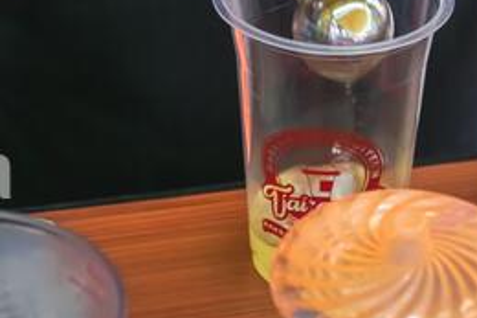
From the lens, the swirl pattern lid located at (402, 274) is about 22.9in away.
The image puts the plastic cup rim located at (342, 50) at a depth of 26.6in.
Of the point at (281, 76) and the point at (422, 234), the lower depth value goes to the point at (422, 234).
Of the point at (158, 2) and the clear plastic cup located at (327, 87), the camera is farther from the point at (158, 2).
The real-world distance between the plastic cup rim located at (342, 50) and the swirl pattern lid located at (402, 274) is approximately 4.6in.
